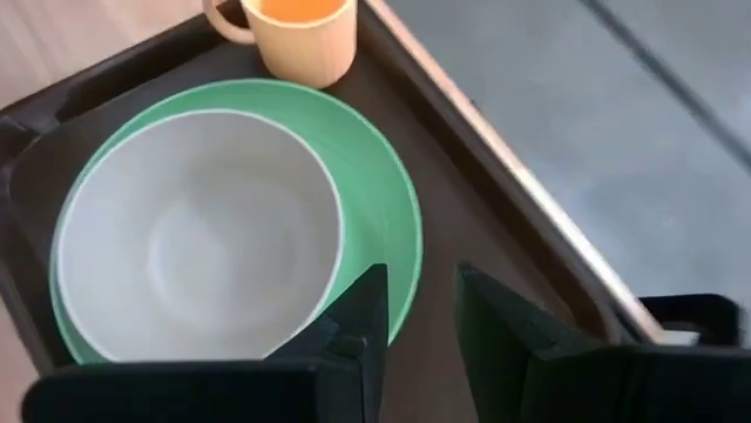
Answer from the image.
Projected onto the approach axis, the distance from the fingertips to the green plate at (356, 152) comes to 20.5 centimetres.
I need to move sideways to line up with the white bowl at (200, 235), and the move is 15.1 centimetres to the left.
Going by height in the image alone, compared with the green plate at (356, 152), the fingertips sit lower.
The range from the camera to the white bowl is 29.2 centimetres.
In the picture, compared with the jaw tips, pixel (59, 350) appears lower.
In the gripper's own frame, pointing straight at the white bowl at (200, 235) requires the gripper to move down.
